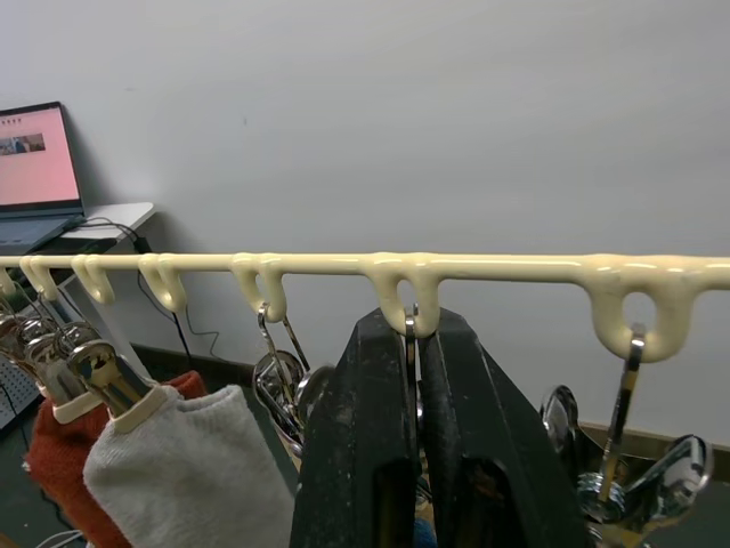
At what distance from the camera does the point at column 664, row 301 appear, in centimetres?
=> 7.5
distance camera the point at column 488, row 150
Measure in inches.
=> 26.0
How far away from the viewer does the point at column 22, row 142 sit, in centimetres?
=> 95.1
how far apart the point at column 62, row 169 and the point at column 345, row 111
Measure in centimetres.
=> 66.3
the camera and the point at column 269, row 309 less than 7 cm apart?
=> no
